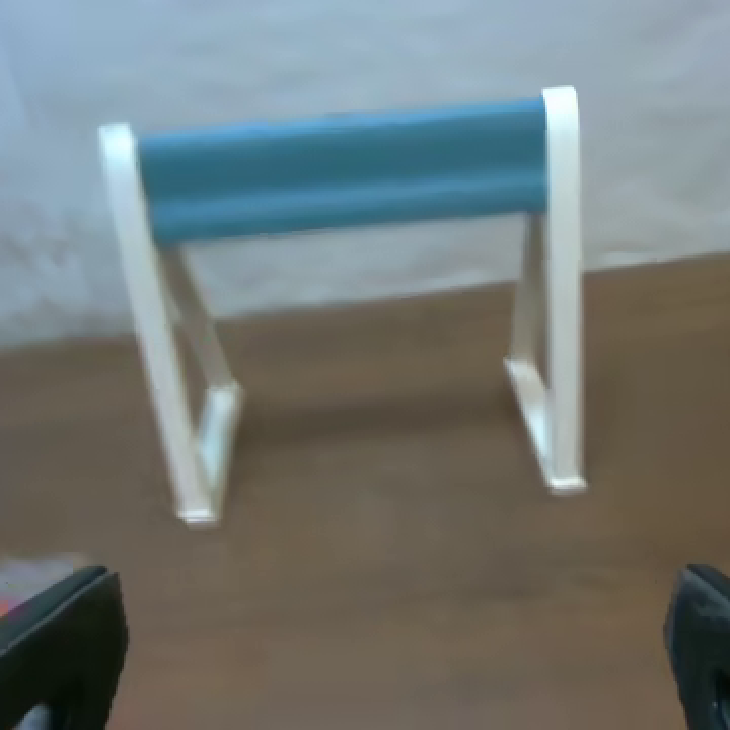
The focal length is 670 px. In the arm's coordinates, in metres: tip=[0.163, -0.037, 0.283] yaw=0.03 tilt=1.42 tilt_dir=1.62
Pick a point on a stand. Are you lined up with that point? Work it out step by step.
Stand: at (359, 171)
Spot straight below the gripper: below the image
Offset right in the image ≈ -0.035 m
Offset up in the image ≈ 0.342 m
Image right, in the arm's axes = (cos(yaw), sin(yaw)) = (cos(0.03), sin(0.03)) = (1.000, 0.030)
Image up, in the arm's axes = (-sin(yaw), cos(yaw)) = (-0.030, 1.000)
Move = offset right × image right + offset up × image up = -0.035 × (1.000, 0.030) + 0.342 × (-0.030, 1.000) = (-0.045, 0.341) m
Goal = tip + move = (0.163, -0.037) + (-0.045, 0.341) = (0.118, 0.304) m
Length of the move = √((-0.045)² + 0.341²) = 0.344 m
Lined up (within 0.02 m)? 0.344 ≥ 0.02, so no
